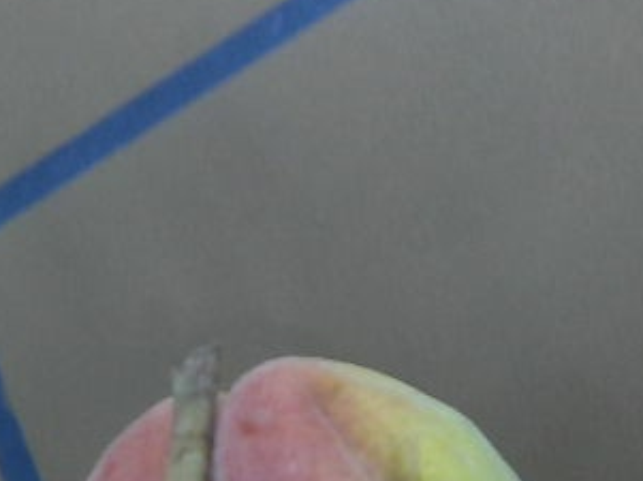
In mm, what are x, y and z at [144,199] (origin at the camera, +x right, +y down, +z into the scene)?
(-45, -10, 248)

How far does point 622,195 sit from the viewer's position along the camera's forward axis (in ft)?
0.73

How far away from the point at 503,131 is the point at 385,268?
41 millimetres

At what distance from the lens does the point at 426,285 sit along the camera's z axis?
229mm

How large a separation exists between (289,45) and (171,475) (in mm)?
125

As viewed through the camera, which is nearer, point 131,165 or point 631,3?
point 631,3

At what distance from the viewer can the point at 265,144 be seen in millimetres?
242

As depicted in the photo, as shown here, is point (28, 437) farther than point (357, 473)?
Yes

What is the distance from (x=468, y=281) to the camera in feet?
0.74

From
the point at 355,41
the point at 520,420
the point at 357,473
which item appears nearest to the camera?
the point at 357,473

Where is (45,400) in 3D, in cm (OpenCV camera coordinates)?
(-6.9, 4.0, 24.7)

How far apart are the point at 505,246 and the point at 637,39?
5.5 cm

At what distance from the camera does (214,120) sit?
246 mm

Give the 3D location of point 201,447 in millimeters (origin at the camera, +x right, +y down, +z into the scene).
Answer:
(-19, 32, 156)

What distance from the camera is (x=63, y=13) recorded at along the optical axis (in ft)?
0.86

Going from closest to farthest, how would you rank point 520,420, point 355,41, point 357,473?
point 357,473, point 520,420, point 355,41

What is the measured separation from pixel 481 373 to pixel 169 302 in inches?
2.98

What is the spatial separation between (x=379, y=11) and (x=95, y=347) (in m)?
0.11

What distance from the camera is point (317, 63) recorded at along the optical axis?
9.53 inches

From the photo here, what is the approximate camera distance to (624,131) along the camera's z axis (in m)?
0.22

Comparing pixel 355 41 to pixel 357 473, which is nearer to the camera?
pixel 357 473

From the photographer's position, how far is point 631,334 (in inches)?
8.56

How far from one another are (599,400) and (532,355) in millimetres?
16
